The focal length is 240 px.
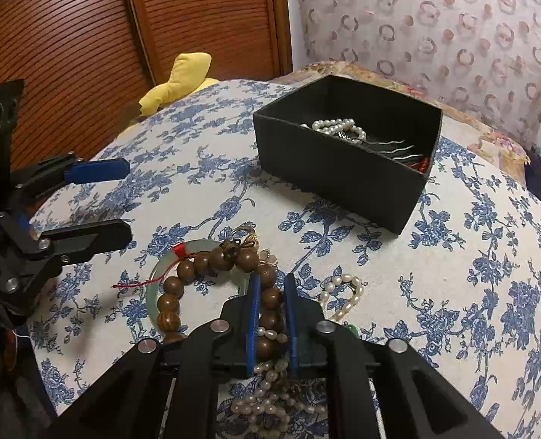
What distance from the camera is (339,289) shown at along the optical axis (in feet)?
0.44

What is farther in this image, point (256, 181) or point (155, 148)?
point (155, 148)

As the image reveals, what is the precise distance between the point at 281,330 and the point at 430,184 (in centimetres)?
18.1

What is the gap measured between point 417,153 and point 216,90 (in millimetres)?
343

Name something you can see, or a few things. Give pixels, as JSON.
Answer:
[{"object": "reddish-brown slatted wooden door", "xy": [82, 43]}]

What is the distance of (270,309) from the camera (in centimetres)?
11.8

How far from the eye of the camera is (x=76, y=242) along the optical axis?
87mm

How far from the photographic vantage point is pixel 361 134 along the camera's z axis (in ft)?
0.72

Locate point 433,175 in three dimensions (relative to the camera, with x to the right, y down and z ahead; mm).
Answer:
(159, -44, 186)

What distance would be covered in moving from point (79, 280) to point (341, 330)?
20.7 cm

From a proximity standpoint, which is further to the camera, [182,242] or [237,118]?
[237,118]

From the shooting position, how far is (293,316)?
0.284 feet

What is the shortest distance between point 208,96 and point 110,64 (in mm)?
568

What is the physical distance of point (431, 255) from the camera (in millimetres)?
137

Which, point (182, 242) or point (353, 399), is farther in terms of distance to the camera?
point (182, 242)

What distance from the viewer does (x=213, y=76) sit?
86.5 cm

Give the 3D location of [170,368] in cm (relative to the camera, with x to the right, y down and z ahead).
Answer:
(-3.4, 5.0, 6.2)

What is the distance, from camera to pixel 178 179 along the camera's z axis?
214 mm
